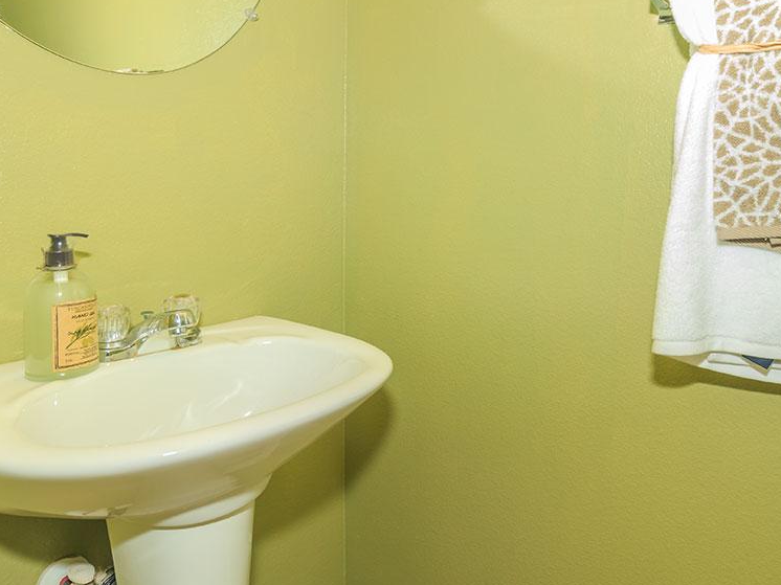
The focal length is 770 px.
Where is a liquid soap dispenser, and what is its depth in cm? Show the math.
Position in the image: (60, 317)
Edges: (60, 378), (61, 233)
Size in pixels = sqrt((61 - 60)^2 + (378 - 233)^2) = 145 px
True size ≈ 17.8 cm
Distance = focal length * true size / size in pixels = 770 * 17.8 / 145 = 94.5 cm
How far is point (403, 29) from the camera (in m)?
1.37
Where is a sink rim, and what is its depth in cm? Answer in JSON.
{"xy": [140, 451], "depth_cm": 74.3}
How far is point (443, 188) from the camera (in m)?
1.34
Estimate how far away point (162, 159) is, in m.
1.16
